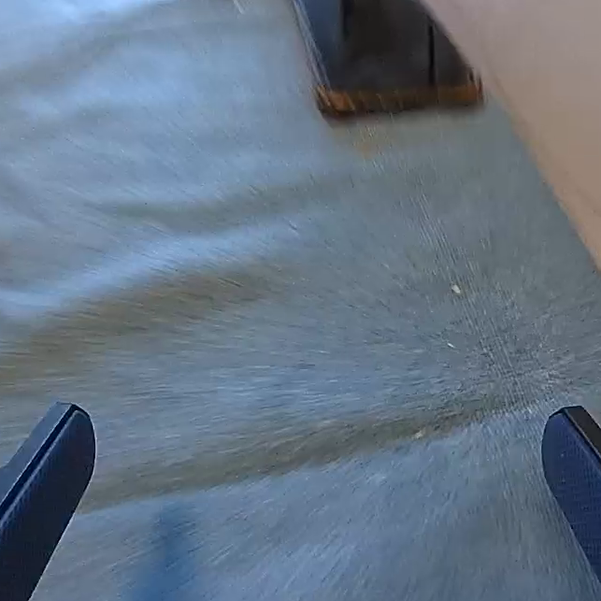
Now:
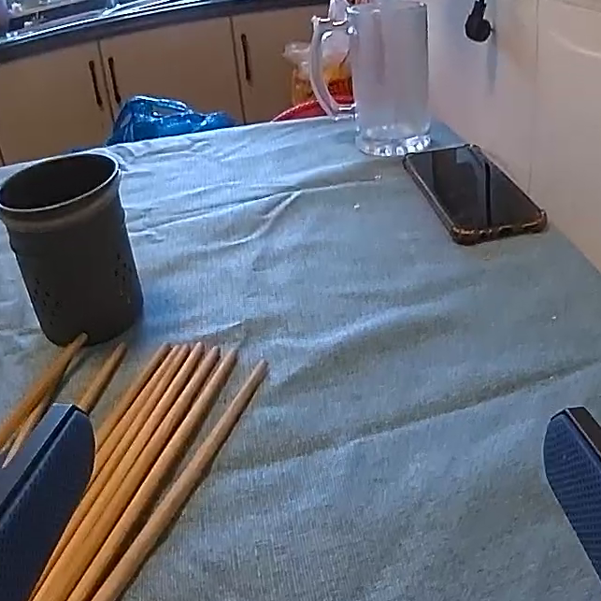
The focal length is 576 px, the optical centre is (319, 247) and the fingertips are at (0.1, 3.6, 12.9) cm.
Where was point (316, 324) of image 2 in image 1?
[48, 265]
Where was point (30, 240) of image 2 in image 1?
out of view
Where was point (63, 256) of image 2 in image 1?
out of view
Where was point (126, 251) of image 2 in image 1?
out of view
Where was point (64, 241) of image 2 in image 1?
out of view
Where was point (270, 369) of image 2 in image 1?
out of view
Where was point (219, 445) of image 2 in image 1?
out of view
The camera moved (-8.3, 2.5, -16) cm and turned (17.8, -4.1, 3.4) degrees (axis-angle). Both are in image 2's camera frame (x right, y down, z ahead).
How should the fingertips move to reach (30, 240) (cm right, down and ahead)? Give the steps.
Same point in image 1: out of view, so can't triangulate
Estimated depth ≈ 29.9 cm
Right of the camera ≈ -16.5 cm
Down from the camera ≈ -0.4 cm
From the fingertips = (right, down, depth) − fingertips = (-16.5, -0.4, 29.9) − (0.1, 3.6, 12.9) = (-16.6, -4.0, 17.0) cm
Would closing now pinch that exact spot? no
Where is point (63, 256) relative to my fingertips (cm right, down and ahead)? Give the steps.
Same point in image 1: out of view, so can't triangulate
Estimated depth ≈ 30.7 cm
Right of the camera ≈ -14.7 cm
Down from the camera ≈ 0.5 cm
From the fingertips = (right, down, depth) − fingertips = (-14.7, 0.5, 30.7) − (0.1, 3.6, 12.9) = (-14.8, -3.1, 17.8) cm
Would closing now pinch that exact spot? no
